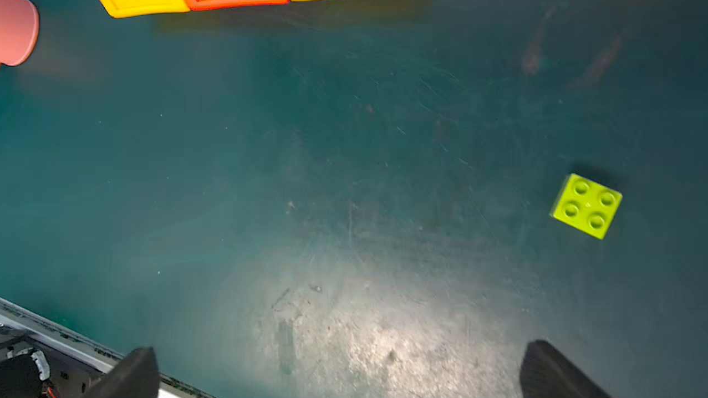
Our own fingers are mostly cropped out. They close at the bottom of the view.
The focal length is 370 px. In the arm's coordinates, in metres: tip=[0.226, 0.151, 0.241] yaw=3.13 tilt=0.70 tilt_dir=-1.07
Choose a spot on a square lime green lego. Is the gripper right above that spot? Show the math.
Square lime green lego: at (586, 203)
Going straight down, the gripper lands at: (437, 271)
Offset right in the image ~ 0.103 m
Offset up in the image ~ 0.051 m
Image right, in the arm's axes = (cos(yaw), sin(yaw)) = (cos(3.13), sin(3.13)) = (-1.000, 0.012)
Image up, in the arm's axes = (-sin(yaw), cos(yaw)) = (-0.012, -1.000)
Move = offset right * image right + offset up * image up = 0.103 * (-1.000, 0.012) + 0.051 * (-0.012, -1.000) = (-0.104, -0.050) m
Goal = tip + move = (0.226, 0.151) + (-0.104, -0.050) = (0.122, 0.101) m
Length of the move = sqrt((-0.104)**2 + (-0.050)**2) = 0.115 m
Lined up (within 0.02 m)? 0.115 >= 0.02, so no
